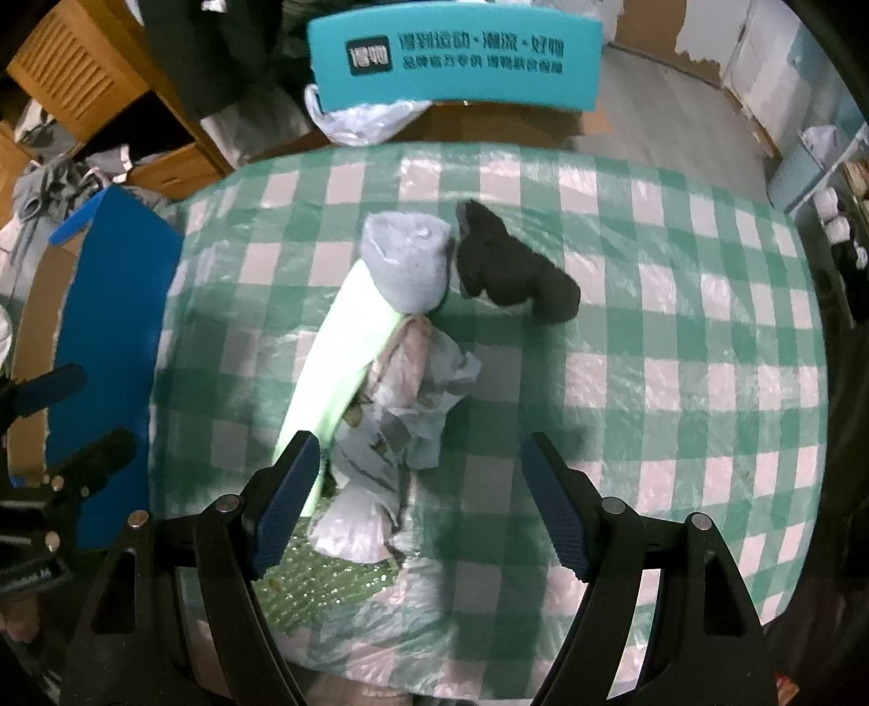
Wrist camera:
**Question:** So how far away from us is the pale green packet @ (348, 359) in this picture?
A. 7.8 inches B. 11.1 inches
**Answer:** A. 7.8 inches

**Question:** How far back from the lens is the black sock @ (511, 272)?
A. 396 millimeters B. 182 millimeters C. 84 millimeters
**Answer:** B. 182 millimeters

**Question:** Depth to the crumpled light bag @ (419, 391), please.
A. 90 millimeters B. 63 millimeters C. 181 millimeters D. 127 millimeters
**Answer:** C. 181 millimeters

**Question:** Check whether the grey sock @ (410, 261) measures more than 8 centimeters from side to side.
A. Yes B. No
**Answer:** B. No

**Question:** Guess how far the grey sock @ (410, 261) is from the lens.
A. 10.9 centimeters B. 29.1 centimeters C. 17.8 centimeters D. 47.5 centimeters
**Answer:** C. 17.8 centimeters

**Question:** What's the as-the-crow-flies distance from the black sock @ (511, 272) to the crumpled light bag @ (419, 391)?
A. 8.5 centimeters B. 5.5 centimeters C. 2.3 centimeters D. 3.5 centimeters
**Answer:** A. 8.5 centimeters

